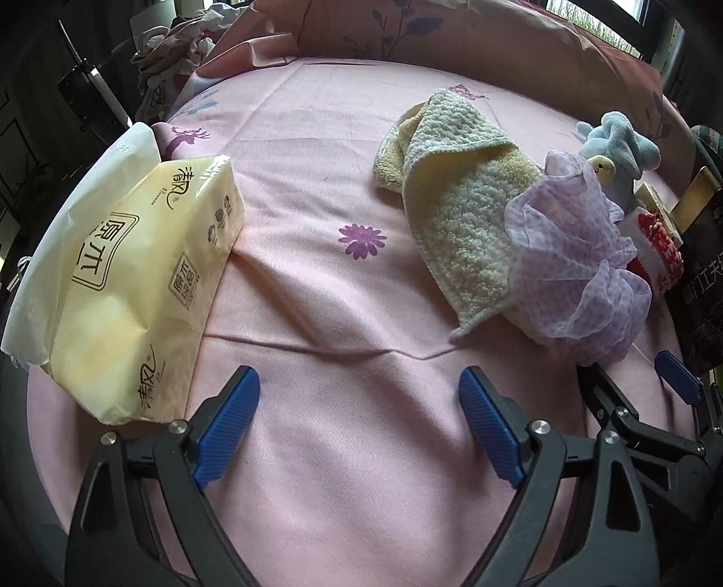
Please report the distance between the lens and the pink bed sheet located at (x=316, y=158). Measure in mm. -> 173
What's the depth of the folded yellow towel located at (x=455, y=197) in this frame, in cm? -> 12.2
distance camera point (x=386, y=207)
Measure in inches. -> 6.0
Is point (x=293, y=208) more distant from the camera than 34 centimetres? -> no
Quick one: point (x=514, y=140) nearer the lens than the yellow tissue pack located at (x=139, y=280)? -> no
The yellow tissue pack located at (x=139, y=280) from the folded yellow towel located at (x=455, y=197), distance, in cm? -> 13.7
